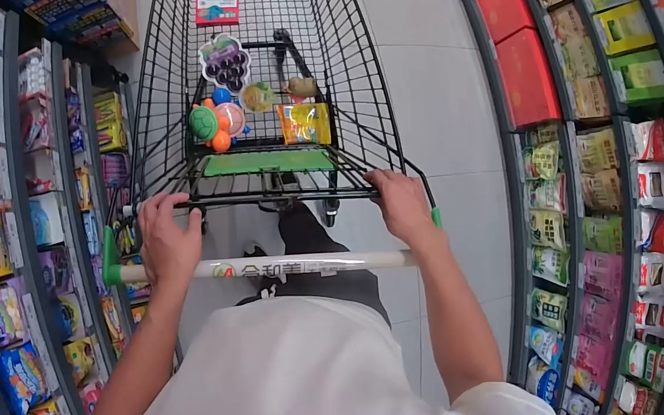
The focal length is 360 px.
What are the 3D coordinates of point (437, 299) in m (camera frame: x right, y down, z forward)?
(0.142, 0.113, 0.455)

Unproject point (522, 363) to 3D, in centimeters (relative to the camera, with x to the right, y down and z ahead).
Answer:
(93.4, 65.2, 141.6)

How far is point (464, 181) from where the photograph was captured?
1.391 metres

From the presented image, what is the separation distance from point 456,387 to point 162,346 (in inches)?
14.66

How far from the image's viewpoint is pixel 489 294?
4.704 ft

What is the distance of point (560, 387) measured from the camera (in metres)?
1.181

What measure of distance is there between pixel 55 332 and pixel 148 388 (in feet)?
1.252

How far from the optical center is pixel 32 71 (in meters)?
0.609

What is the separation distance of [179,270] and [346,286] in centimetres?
33.9

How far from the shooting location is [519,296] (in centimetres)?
147.2

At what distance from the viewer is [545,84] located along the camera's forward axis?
3.863 feet

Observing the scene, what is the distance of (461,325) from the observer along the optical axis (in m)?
0.422

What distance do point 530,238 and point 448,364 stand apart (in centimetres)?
122.3

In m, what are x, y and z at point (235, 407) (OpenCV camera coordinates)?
(-0.070, 0.154, 0.242)

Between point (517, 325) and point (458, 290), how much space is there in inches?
51.38

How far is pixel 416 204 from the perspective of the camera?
0.522 m

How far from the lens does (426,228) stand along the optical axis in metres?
0.501

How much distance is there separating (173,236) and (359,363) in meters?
0.281
